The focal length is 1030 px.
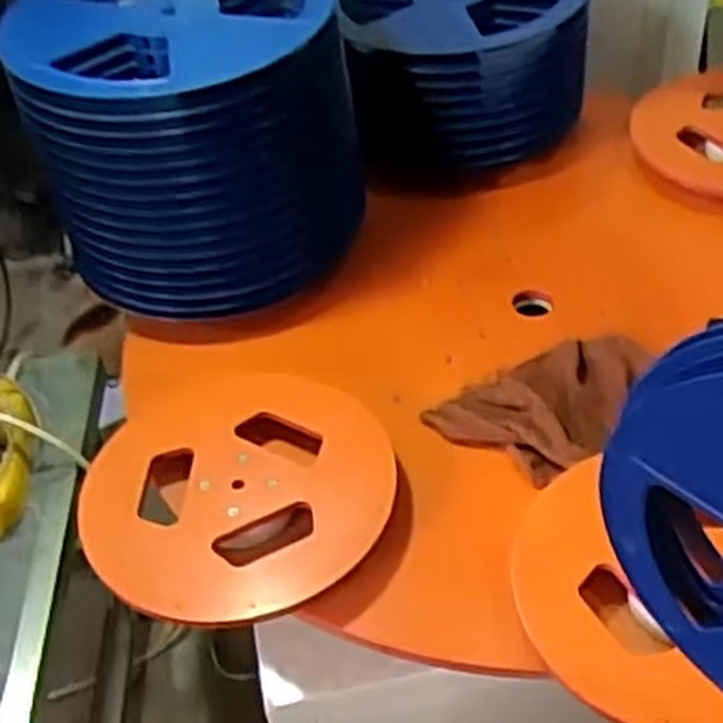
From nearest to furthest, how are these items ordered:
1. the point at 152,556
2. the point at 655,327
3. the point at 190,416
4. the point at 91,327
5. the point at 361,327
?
1. the point at 152,556
2. the point at 190,416
3. the point at 361,327
4. the point at 655,327
5. the point at 91,327

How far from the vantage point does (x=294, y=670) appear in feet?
2.91

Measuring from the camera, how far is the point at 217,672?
49.73 inches

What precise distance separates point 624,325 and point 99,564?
0.63m

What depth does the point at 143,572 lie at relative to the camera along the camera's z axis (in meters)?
0.81

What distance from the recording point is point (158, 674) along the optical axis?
4.126ft

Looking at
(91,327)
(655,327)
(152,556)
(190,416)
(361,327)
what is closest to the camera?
(152,556)

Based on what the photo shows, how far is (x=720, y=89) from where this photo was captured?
1217 millimetres

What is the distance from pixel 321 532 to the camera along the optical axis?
85.5 centimetres

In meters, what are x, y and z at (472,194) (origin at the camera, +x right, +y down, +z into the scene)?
(0.128, -0.192, 1.190)

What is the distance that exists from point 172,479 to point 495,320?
1.207ft

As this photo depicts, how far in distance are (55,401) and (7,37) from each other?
36.7cm

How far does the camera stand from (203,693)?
1.25m

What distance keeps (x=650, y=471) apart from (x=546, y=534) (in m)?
0.32

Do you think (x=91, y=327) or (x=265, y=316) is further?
(x=91, y=327)

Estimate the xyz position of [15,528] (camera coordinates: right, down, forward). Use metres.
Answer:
(-0.321, 0.156, 0.972)

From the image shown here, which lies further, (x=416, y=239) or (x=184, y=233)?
(x=416, y=239)

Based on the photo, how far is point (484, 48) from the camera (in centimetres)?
108.4

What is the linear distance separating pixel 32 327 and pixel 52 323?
0.06 metres

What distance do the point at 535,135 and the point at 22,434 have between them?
63.6 centimetres

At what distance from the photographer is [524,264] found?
1.17 m

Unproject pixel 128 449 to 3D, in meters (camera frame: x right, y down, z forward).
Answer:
(-0.206, 0.078, 0.925)

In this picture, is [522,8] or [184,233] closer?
[184,233]
